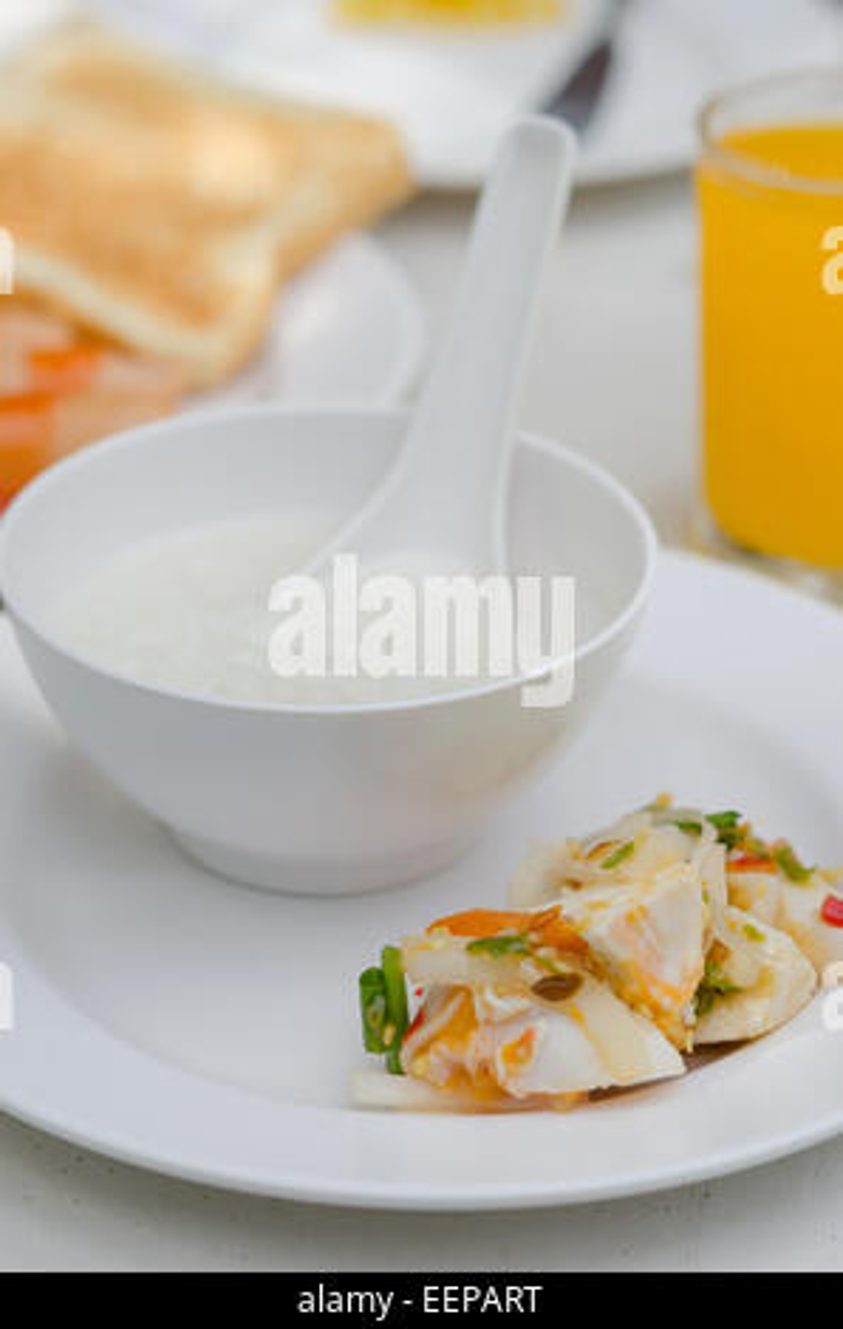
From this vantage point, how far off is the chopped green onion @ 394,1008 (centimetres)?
Looks like 49.4 cm.
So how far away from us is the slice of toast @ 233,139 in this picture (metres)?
It's 0.846 m away.
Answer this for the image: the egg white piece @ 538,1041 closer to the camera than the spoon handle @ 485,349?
yes
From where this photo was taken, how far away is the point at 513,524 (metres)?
About 0.595 m.
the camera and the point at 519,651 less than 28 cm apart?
no
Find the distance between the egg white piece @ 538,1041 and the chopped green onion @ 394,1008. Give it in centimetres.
They're about 2.6 cm apart.
